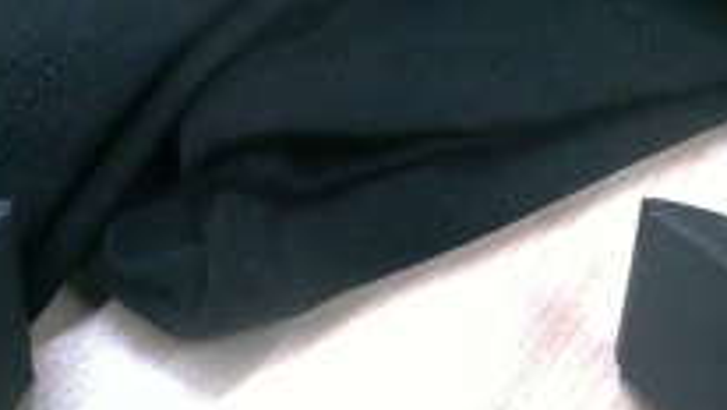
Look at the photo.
depth reading for the surface at column 407, row 227:
0.095 metres
lens-to-surface at column 591, row 65 distance:
0.104 metres
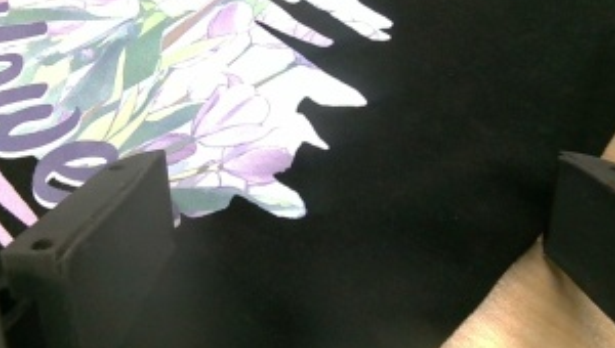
depth reading for the surface at column 306, row 291:
0.094 metres
lens-to-surface at column 191, row 60 distance:
0.122 metres
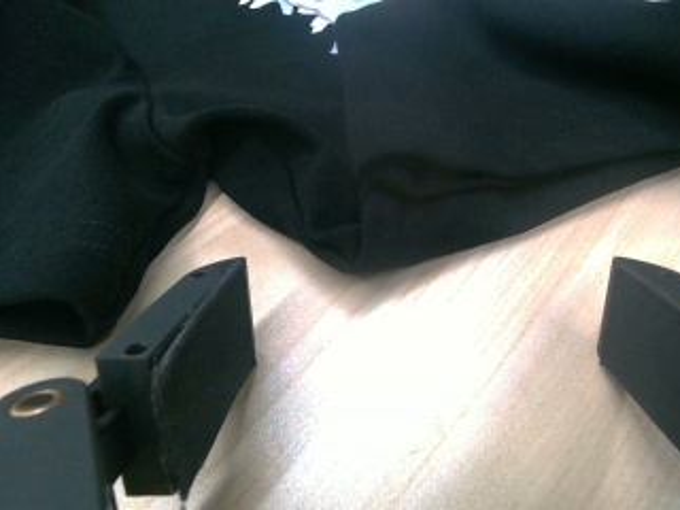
depth reading for the surface at column 5, row 143:
0.145 metres
lens-to-surface at column 64, row 107 distance:
0.149 metres
